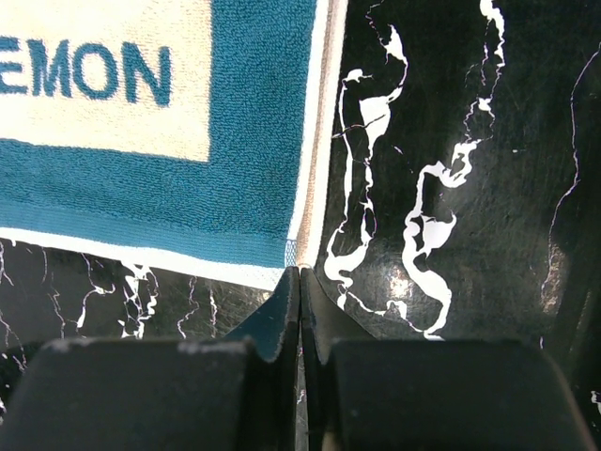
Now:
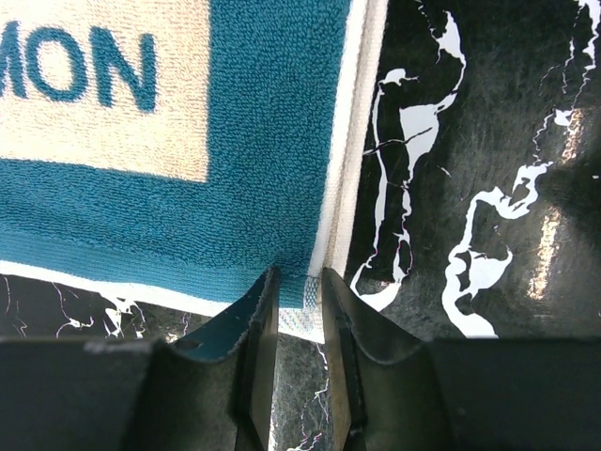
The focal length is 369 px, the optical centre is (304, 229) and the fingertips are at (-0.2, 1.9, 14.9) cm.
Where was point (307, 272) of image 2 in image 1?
[287, 236]
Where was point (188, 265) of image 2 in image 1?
[192, 230]
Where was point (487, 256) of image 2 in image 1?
[436, 219]
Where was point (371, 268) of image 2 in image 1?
[343, 232]
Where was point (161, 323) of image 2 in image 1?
[171, 288]
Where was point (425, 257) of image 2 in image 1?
[386, 222]
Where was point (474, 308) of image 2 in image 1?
[429, 266]
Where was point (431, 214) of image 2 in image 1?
[389, 185]
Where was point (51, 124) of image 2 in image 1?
[89, 117]
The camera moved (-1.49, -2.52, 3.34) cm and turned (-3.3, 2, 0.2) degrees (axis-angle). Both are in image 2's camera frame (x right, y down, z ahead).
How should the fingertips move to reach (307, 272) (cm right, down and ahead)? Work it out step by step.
Match in image 1: (287, 236)
Lens distortion: small
Without the rotation = (287, 236) rotated by (3.3, -2, -0.2) degrees = (274, 215)
Parallax in y = 215 - 272 = -57 px
Pixels from centre = 215 - 229 = -14 px
Depth = (focal length * move down - pixels from centre * move ahead) / parallax = (369 * (-2.52) - (-14) * 3.34) / (-57) = (-929.88 - (-46.76)) / (-57) = -883.12 / (-57) = 15.5 cm
Right of the camera = (x - centre x) * depth / focal length = (307 - 304) * 15.5 / 369 = 0.1 cm
Down from the camera = (y - centre y) * depth / focal length = (272 - 229) * 15.5 / 369 = 1.8 cm
Offset = (right, down, depth) - fingertips = (0.1, 1.8, 15.5) - (-0.2, 1.9, 14.9) = (0.3, -0.1, 0.6) cm
Between the fingers? yes
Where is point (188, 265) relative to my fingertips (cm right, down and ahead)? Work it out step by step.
Match in image 1: (192, 230)
Lens distortion: small
Without the rotation = (192, 230) rotated by (3.3, -2, -0.2) degrees = (178, 209)
Parallax in y = 209 - 265 = -56 px
Pixels from centre = 209 - 229 = -20 px
Depth = (focal length * move down - pixels from centre * move ahead) / parallax = (369 * (-2.52) - (-20) * 3.34) / (-56) = (-929.88 - (-66.8)) / (-56) = -863.08 / (-56) = 15.4 cm
Right of the camera = (x - centre x) * depth / focal length = (188 - 304) * 15.4 / 369 = -4.8 cm
Down from the camera = (y - centre y) * depth / focal length = (265 - 229) * 15.4 / 369 = 1.5 cm
Offset = (right, down, depth) - fingertips = (-4.8, 1.5, 15.4) - (-0.2, 1.9, 14.9) = (-4.6, -0.4, 0.5) cm
Between the fingers? maybe
